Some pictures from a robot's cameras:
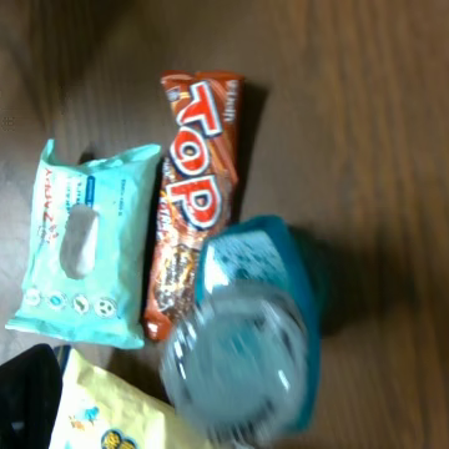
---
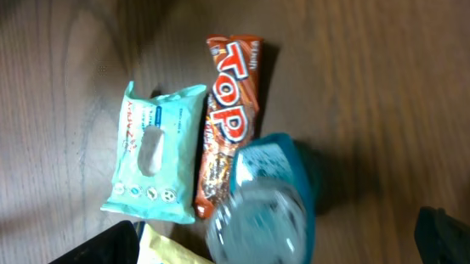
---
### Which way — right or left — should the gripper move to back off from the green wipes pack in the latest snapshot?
right

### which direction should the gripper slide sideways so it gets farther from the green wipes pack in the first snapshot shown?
right

